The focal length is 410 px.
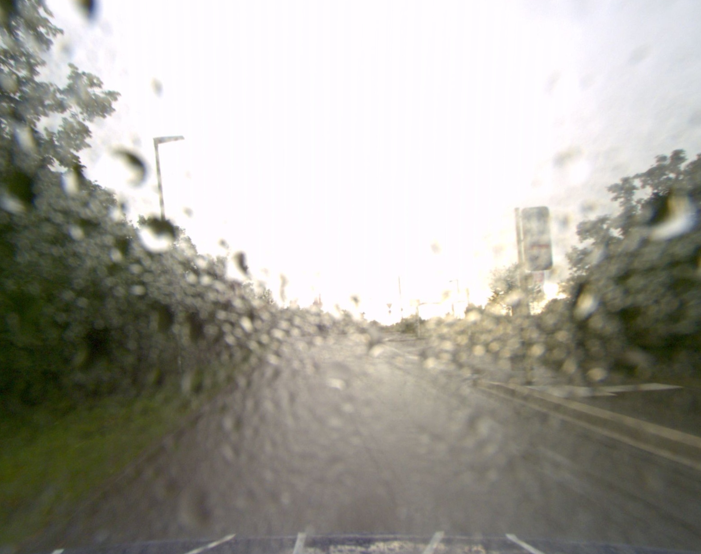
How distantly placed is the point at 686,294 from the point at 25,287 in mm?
11781

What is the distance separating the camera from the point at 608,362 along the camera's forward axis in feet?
33.4

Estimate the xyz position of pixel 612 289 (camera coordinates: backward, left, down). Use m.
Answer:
(-9.15, -5.30, 0.34)

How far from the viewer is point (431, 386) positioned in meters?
9.73

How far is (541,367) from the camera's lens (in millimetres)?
11733

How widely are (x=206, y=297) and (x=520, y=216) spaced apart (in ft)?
33.6

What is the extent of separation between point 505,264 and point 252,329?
3753 cm

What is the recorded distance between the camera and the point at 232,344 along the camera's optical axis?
1689 cm

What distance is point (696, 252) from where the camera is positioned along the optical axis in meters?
8.12

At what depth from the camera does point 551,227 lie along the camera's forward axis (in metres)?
9.12

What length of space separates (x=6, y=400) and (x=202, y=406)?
382 centimetres

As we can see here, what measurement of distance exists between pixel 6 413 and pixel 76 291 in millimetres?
2878

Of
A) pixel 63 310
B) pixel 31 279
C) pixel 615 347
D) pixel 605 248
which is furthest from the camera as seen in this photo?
pixel 605 248

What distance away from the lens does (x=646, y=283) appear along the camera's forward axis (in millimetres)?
8713

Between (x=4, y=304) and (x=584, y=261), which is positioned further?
(x=584, y=261)

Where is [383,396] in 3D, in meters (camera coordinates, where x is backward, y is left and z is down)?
(-8.58, -0.64, 2.58)

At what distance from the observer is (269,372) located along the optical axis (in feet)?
45.4

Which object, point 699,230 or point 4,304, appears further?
point 699,230

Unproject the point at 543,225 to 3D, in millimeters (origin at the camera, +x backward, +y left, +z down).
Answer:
(-9126, -3867, -986)

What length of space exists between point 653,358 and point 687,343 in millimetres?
1323

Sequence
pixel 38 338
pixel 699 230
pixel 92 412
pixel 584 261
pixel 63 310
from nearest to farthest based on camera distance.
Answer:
pixel 38 338, pixel 92 412, pixel 63 310, pixel 699 230, pixel 584 261

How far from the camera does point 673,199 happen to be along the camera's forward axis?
12.3 metres

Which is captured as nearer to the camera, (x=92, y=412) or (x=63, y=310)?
(x=92, y=412)
